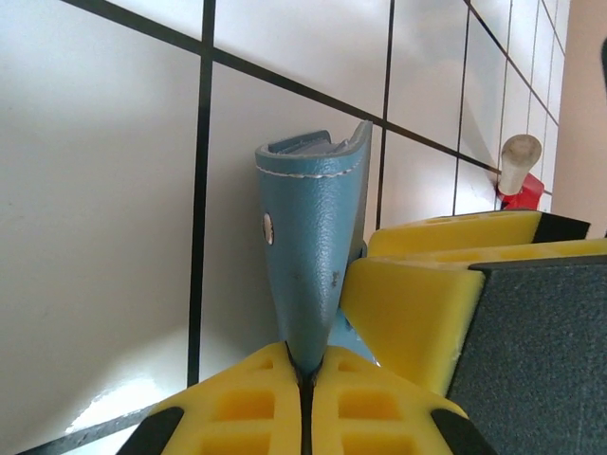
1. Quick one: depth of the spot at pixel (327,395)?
6.8 cm
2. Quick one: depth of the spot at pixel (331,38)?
14.5 cm
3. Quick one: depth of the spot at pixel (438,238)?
14.1 cm
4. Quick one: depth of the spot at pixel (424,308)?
7.9 cm
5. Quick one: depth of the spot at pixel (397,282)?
8.7 cm
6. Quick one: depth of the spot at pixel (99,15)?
8.4 cm
